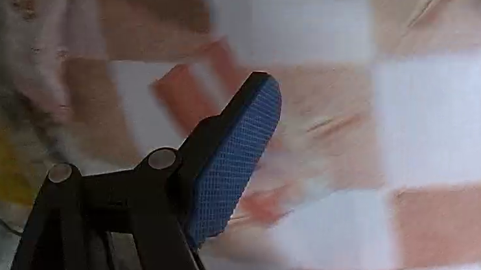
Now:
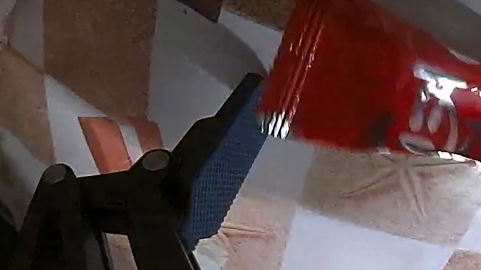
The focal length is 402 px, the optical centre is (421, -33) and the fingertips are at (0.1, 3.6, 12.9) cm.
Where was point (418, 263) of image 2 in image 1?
out of view
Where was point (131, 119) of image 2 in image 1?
[199, 51]
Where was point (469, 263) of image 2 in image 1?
out of view
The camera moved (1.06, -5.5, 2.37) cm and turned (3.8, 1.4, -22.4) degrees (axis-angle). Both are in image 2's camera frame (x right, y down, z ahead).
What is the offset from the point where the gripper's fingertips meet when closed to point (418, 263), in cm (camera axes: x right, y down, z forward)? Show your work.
In image 1: out of view, so can't triangulate
Estimated depth ≈ 13.5 cm
Right of the camera ≈ -0.1 cm
Down from the camera ≈ 12.5 cm
From the fingertips = (right, down, depth) - fingertips = (-0.1, 12.5, 13.5) - (0.1, 3.6, 12.9) = (-0.2, 8.9, 0.6) cm
Between the fingers? no
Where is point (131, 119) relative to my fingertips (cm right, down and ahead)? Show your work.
In image 1: (199, 51)
Lens distortion: too large to triangulate
Estimated depth ≈ 12.2 cm
Right of the camera ≈ -11.7 cm
Down from the camera ≈ 6.1 cm
From the fingertips = (right, down, depth) - fingertips = (-11.7, 6.1, 12.2) - (0.1, 3.6, 12.9) = (-11.8, 2.5, -0.7) cm
Between the fingers? no
